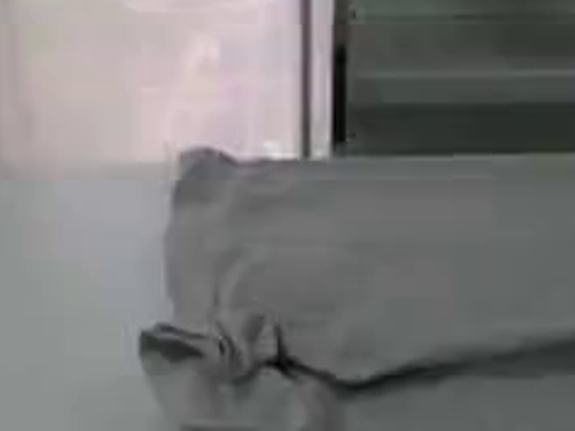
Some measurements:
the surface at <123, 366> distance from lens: 10.2in
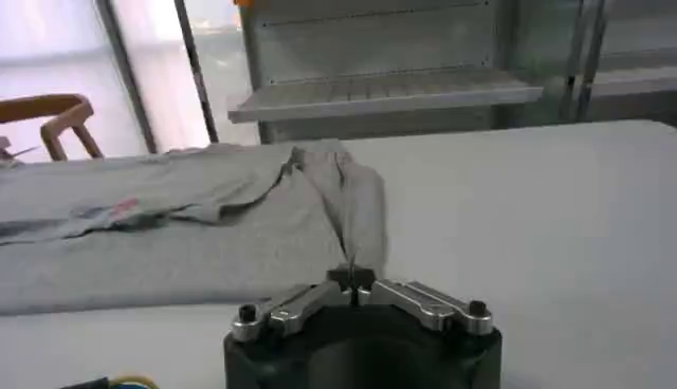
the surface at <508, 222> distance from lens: 11.2in
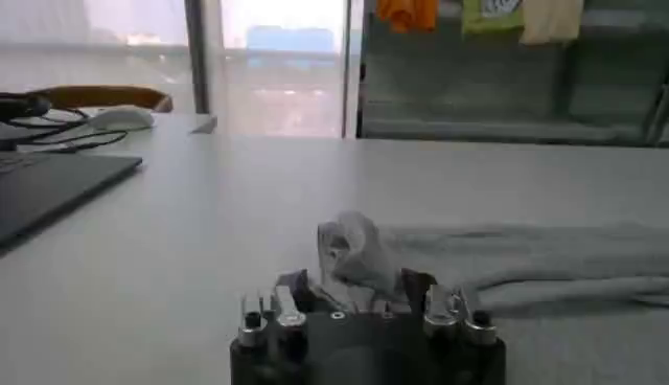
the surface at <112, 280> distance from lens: 8.6in
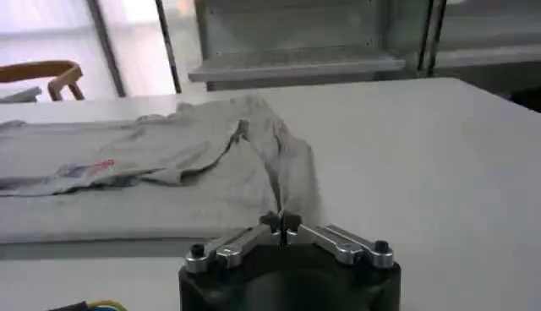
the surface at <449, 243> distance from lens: 8.7in
